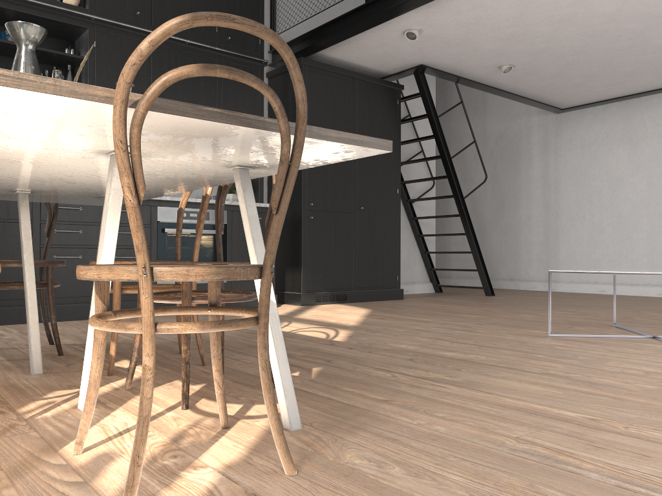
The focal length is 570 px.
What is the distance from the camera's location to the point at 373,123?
606 centimetres

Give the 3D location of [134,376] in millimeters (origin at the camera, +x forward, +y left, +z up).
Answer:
(2230, 763, -482)

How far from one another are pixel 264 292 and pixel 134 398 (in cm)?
92

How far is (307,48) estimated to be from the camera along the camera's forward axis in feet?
17.8

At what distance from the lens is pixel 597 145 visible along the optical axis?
7.48 metres

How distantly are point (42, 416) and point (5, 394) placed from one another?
0.36m

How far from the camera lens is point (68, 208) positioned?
4.14m

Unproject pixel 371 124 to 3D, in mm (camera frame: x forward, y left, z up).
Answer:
(6046, -426, 1358)

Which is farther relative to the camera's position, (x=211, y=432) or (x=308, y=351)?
(x=308, y=351)

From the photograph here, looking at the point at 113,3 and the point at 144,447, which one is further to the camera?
the point at 113,3

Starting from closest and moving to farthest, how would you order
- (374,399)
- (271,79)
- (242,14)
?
(374,399) → (242,14) → (271,79)

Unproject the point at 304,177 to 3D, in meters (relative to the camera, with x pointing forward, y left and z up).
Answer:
(5.49, 0.25, 0.73)

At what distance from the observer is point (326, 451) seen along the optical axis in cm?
138

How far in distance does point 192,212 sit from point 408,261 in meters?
3.35

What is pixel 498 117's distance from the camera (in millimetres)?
8630

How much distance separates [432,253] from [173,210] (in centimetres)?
368

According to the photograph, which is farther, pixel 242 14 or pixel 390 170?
pixel 390 170

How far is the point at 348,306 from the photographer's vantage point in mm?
5423

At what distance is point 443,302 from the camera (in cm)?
592

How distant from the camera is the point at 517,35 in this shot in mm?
5147

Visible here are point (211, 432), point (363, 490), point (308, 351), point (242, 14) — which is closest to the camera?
point (363, 490)

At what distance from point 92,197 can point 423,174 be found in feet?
17.5

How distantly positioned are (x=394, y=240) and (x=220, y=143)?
4932 millimetres
